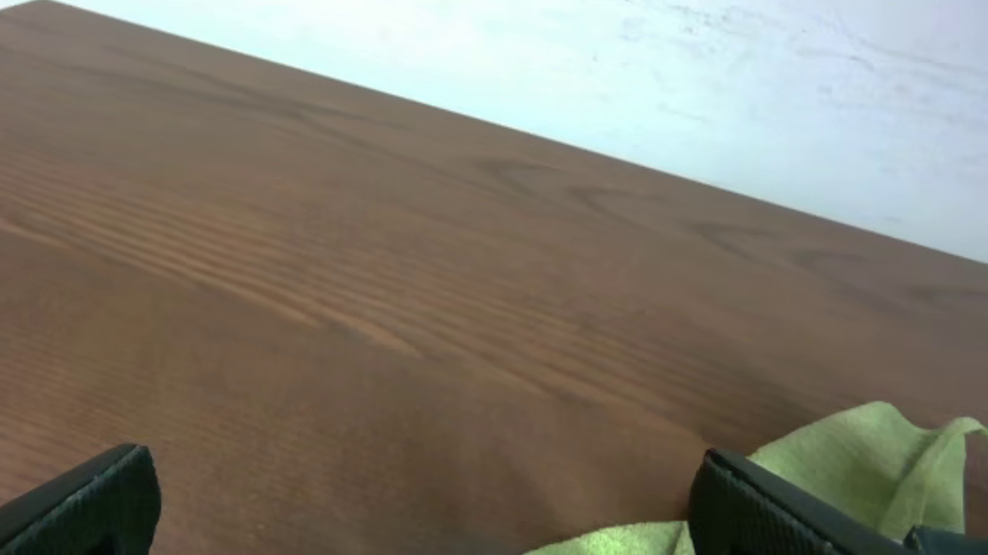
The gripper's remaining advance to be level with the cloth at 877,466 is 167mm.
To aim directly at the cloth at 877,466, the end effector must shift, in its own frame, down.
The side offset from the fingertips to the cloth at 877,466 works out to 253mm right.
